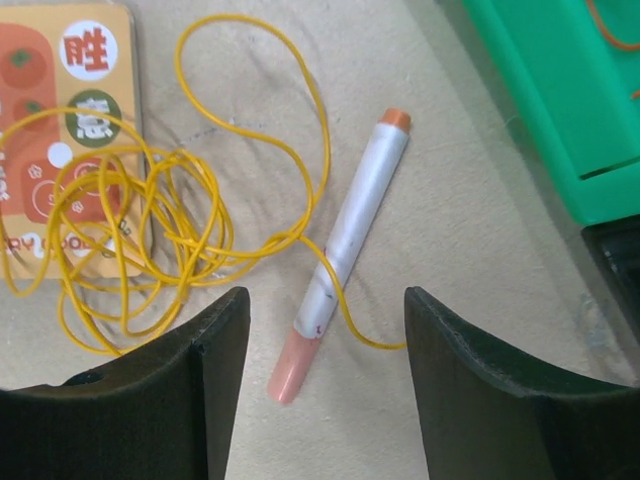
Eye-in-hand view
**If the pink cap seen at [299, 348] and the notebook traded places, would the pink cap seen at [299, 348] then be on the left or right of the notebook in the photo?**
Left.

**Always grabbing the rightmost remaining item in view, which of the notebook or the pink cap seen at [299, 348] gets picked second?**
The notebook.

